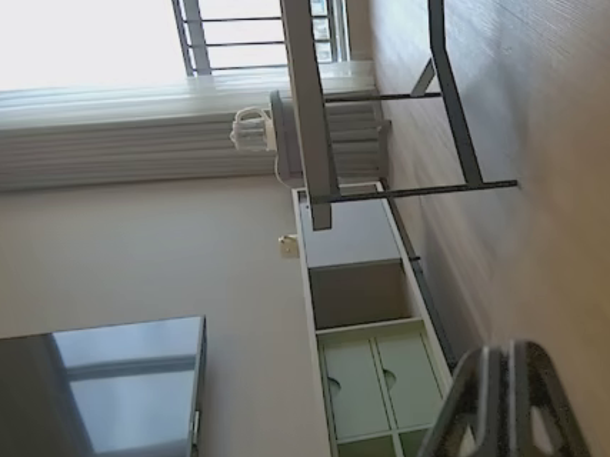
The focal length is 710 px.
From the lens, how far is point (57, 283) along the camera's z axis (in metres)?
2.972

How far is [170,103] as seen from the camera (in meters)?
3.494

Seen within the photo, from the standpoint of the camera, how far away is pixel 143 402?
7.182 feet

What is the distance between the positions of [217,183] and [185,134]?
0.263 m

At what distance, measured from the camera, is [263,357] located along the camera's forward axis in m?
2.427

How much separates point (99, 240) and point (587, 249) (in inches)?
95.96

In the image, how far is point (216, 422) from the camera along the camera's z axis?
2.209 meters

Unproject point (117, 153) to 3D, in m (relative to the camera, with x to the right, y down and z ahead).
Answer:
(-0.817, -0.340, 3.572)

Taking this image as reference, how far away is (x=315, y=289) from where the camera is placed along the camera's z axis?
231.7 centimetres

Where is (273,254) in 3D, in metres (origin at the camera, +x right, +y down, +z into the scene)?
(-0.111, 0.107, 2.972)

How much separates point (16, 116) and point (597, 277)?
3.032 metres

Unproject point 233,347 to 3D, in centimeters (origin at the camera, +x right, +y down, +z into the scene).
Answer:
(-22.4, 40.1, 250.1)

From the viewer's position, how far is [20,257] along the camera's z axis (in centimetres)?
317.8

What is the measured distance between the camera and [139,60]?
3632 millimetres

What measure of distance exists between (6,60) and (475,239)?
101.37 inches

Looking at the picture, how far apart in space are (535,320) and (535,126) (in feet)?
1.416

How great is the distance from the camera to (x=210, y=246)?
3089 millimetres

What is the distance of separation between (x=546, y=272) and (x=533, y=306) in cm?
12.8
